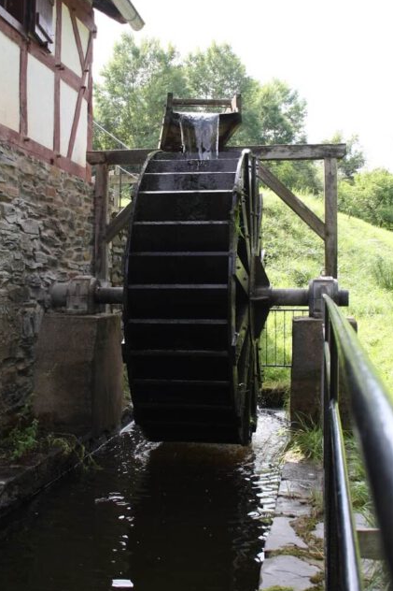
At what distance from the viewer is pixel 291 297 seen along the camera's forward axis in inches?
249

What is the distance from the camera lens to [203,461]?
624 cm

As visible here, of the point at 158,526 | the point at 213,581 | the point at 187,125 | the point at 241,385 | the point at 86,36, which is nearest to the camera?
the point at 213,581

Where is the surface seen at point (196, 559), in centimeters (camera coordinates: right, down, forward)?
(0, 146, 409)

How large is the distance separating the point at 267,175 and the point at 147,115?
1126 inches

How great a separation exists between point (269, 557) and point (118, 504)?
174cm

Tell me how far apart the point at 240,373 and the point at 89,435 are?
4.40ft

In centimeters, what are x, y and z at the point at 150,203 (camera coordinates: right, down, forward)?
(-36, -72, 561)

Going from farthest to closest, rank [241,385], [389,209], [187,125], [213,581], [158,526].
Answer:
[389,209]
[187,125]
[241,385]
[158,526]
[213,581]

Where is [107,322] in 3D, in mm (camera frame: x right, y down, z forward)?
(-766, 227, 6200)

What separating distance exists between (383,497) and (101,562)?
3930 mm

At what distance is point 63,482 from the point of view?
545cm

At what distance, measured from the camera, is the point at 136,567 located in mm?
3976

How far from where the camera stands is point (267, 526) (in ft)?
15.1

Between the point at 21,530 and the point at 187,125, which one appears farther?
the point at 187,125

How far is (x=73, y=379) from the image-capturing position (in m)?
5.92

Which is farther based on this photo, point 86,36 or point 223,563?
point 86,36

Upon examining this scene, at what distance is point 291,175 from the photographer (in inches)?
1296

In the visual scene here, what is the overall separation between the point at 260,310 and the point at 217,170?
145 cm

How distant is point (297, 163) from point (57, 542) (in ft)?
115

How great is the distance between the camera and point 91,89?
8.04m

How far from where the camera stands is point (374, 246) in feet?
63.2
